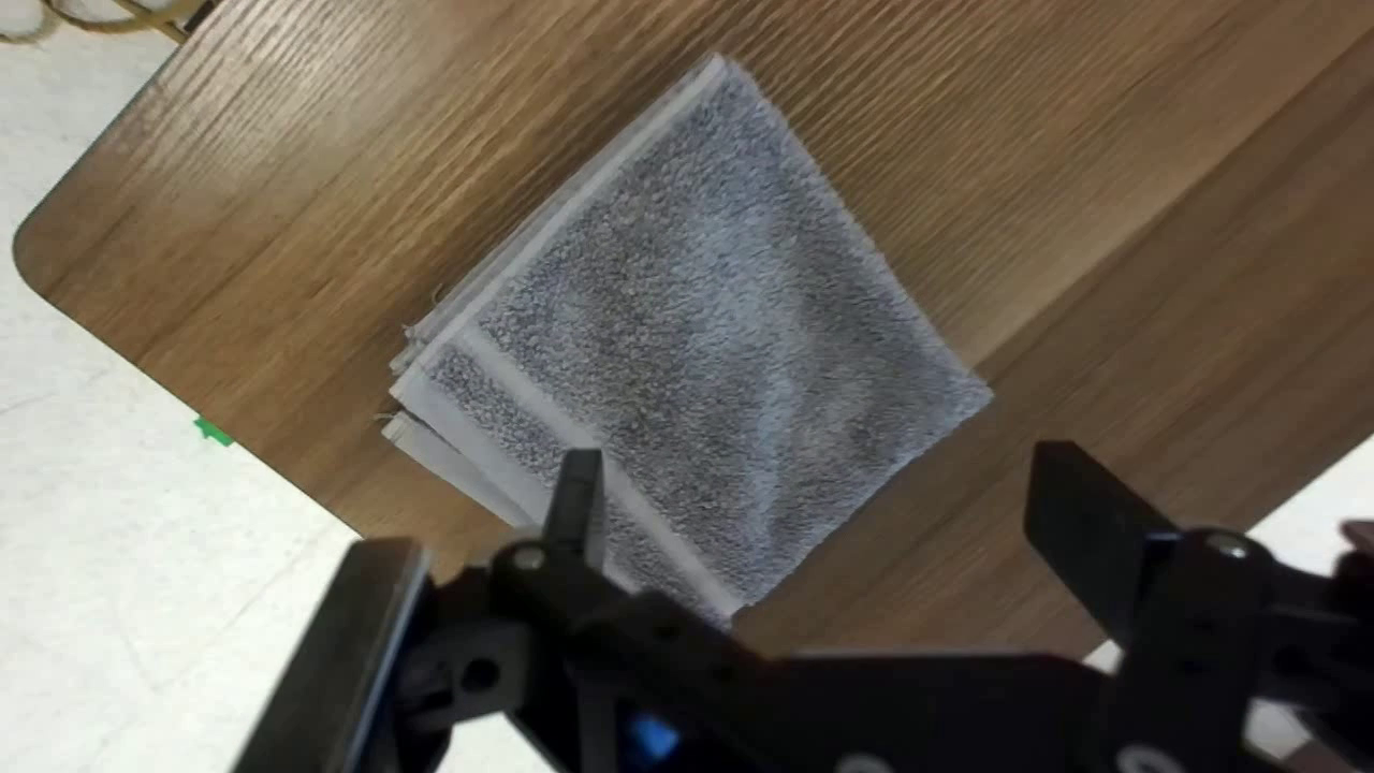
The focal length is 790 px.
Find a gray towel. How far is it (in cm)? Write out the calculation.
Pixel: (684, 329)
Edges: (545, 205), (828, 532)
Apparent size = sqrt((828 - 545)^2 + (532 - 205)^2) = 432 px
Actual size ≈ 16.8 cm
Distance = focal length * actual size / apparent size = 790 * 16.8 / 432 = 30.7 cm
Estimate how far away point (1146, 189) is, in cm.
31.1
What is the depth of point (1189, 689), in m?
0.080
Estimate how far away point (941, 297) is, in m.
0.316
